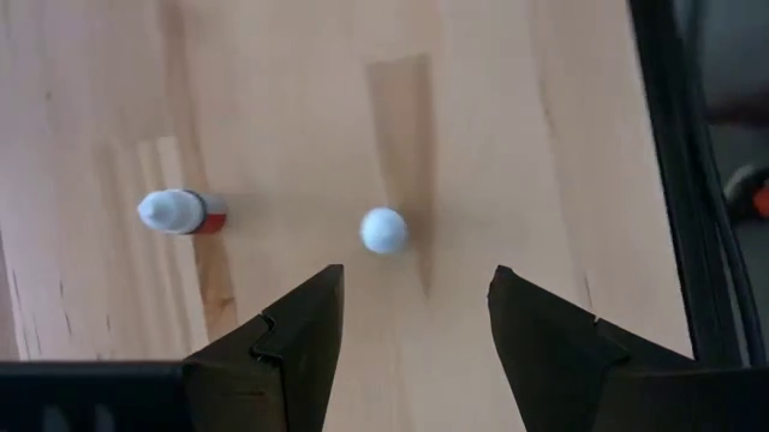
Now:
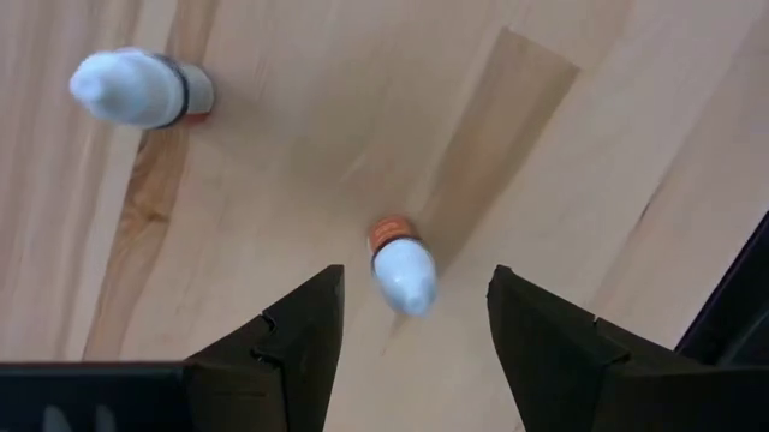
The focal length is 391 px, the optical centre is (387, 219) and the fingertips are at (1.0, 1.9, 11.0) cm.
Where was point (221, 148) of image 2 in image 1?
[243, 234]
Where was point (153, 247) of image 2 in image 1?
[233, 324]
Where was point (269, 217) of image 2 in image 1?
[294, 272]
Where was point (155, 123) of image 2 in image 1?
[187, 225]
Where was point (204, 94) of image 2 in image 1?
[217, 204]
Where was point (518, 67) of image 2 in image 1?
[390, 80]
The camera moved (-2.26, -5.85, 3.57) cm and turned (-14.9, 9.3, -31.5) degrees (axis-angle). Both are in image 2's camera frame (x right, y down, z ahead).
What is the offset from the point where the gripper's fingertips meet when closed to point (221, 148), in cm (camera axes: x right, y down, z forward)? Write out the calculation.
Match in image 1: (243, 234)
Lens distortion: small
With the camera's turn undone = (243, 234) rotated by (14.9, -9.3, 31.5) degrees = (204, 25)
Parallax in y = 25 - 148 = -123 px
Pixels from centre = 25 - 219 = -194 px
Depth = (focal length · move down - pixels from centre · move ahead) / parallax = (391 · (-5.85) - (-194) · 3.57) / (-123) = (-2287.35 - (-692.58)) / (-123) = -1594.77 / (-123) = 13.0 cm
Right of the camera = (x - centre x) · depth / focal length = (221 - 387) · 13.0 / 391 = -5.5 cm
Down from the camera = (y - centre y) · depth / focal length = (148 - 219) · 13.0 / 391 = -2.4 cm
Offset = (right, down, depth) - fingertips = (-5.5, -2.4, 13.0) - (1.0, 1.9, 11.0) = (-6.5, -4.3, 2.0) cm
If I closed now, would that point be between the fingertips? no
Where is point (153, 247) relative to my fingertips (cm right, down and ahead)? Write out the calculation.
Match in image 1: (233, 324)
Lens distortion: small
With the camera's turn undone = (233, 324) rotated by (14.9, -9.3, 31.5) degrees = (150, 108)
Parallax in y = 108 - 247 = -139 px
Pixels from centre = 108 - 219 = -111 px
Depth = (focal length · move down - pixels from centre · move ahead) / parallax = (391 · (-5.85) - (-111) · 3.57) / (-139) = (-2287.35 - (-396.27)) / (-139) = -1891.08 / (-139) = 13.6 cm
Right of the camera ≈ -8.3 cm
Down from the camera ≈ 1.0 cm
Offset = (right, down, depth) - fingertips = (-8.3, 1.0, 13.6) - (1.0, 1.9, 11.0) = (-9.3, -0.9, 2.6) cm
If I closed now, would that point be between the fingertips? no
